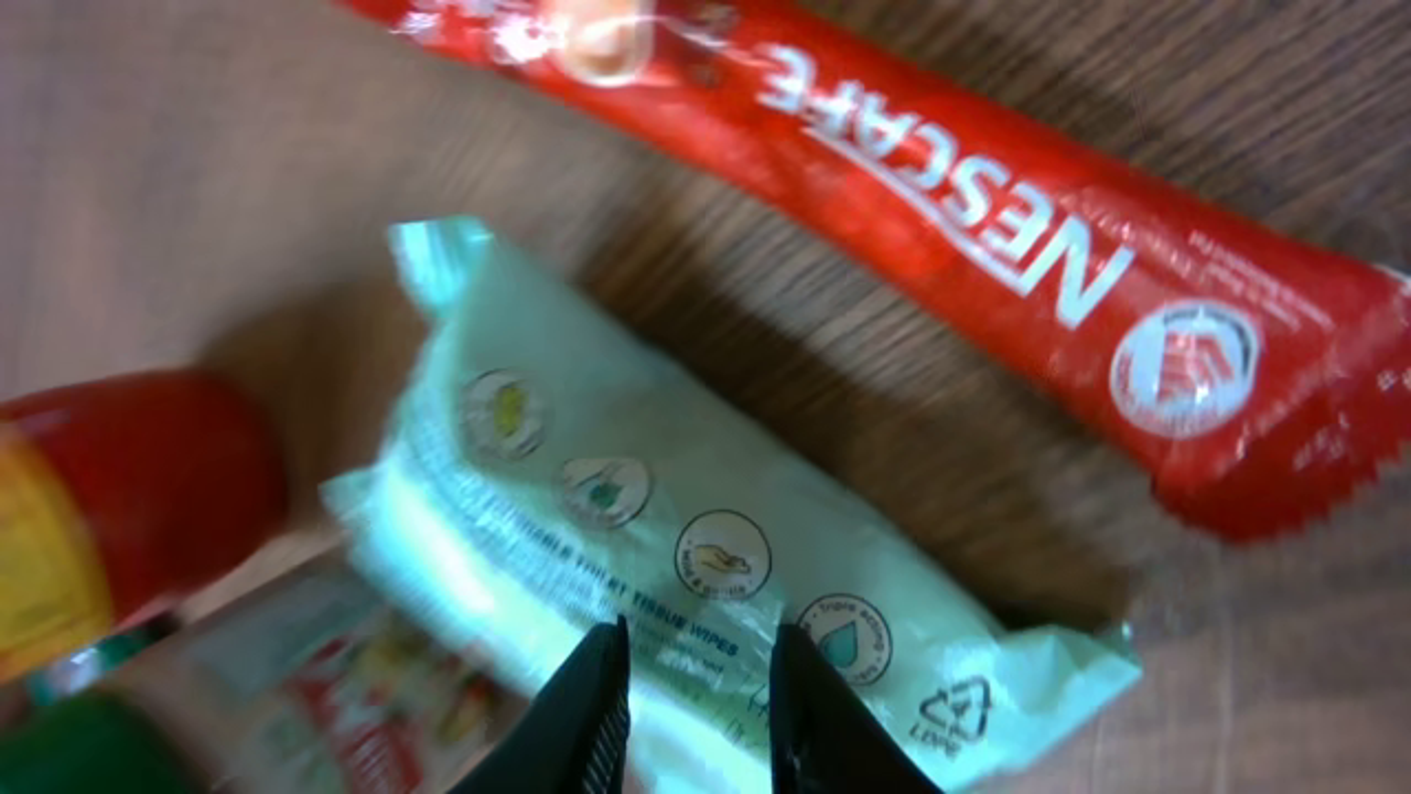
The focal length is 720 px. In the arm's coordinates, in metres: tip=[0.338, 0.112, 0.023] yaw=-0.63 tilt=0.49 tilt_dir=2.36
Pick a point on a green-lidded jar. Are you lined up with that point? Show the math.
Green-lidded jar: at (91, 748)
Going straight down, the gripper lands at: (701, 651)
Error right in the picture ≈ -0.101 m
Error up in the picture ≈ -0.034 m
Picture right, in the arm's axes = (cos(yaw), sin(yaw)) = (cos(-0.63), sin(-0.63)) = (0.808, -0.589)
Picture up, in the arm's axes = (-sin(yaw), cos(yaw)) = (0.589, 0.808)
Move = error right × picture right + error up × picture up = -0.101 × (0.808, -0.589) + (-0.034) × (0.589, 0.808) = (-0.102, 0.032) m
Target = tip + move = (0.338, 0.112) + (-0.102, 0.032) = (0.236, 0.144) m
Distance to move = √((-0.102)² + 0.032²) = 0.107 m
Lined up (within 0.02 m)? 0.107 ≥ 0.02, so no
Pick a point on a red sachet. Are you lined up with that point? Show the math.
Red sachet: at (1207, 334)
Going straight down, the gripper lands at: (701, 651)
Error right in the picture ≈ 0.049 m
Error up in the picture ≈ 0.046 m
Picture right, in the arm's axes = (cos(yaw), sin(yaw)) = (cos(-0.63), sin(-0.63)) = (0.808, -0.589)
Picture up, in the arm's axes = (-sin(yaw), cos(yaw)) = (0.589, 0.808)
Move = error right × picture right + error up × picture up = 0.049 × (0.808, -0.589) + 0.046 × (0.589, 0.808) = (0.067, 0.008) m
Target = tip + move = (0.338, 0.112) + (0.067, 0.008) = (0.405, 0.120) m
Distance to move = √(0.067² + 0.008²) = 0.067 m
Lined up (within 0.02 m)? 0.067 ≥ 0.02, so no
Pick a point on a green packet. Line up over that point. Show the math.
Green packet: at (576, 497)
Going straight down, the gripper lands at: (701, 651)
Error right in the picture ≈ -0.021 m
Error up in the picture ≈ 0.018 m
Picture right, in the arm's axes = (cos(yaw), sin(yaw)) = (cos(-0.63), sin(-0.63)) = (0.808, -0.589)
Picture up, in the arm's axes = (-sin(yaw), cos(yaw)) = (0.589, 0.808)
Move = error right × picture right + error up × picture up = -0.021 × (0.808, -0.589) + 0.018 × (0.589, 0.808) = (-0.006, 0.027) m
Target = tip + move = (0.338, 0.112) + (-0.006, 0.027) = (0.332, 0.139) m
Distance to move = √((-0.006)² + 0.027²) = 0.028 m
Lined up to begin with (within 0.02 m)? 0.028 ≥ 0.02, so no
